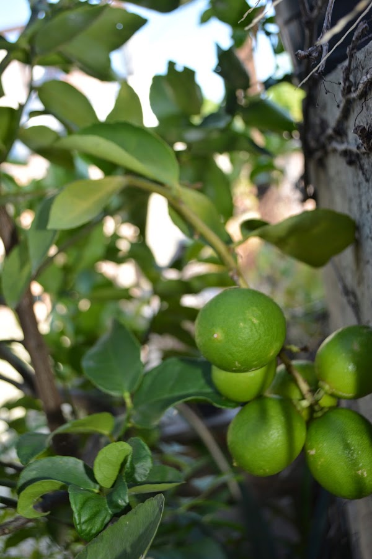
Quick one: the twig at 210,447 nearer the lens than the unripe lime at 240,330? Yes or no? No.
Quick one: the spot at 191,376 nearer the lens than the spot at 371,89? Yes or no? No.
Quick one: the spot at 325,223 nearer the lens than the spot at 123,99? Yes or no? Yes.
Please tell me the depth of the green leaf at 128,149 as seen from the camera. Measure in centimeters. 47.8
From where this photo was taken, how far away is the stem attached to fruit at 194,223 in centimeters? 47.7
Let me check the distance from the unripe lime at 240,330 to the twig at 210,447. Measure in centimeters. 30.7
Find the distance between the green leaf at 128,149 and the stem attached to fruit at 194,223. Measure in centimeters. 5.8
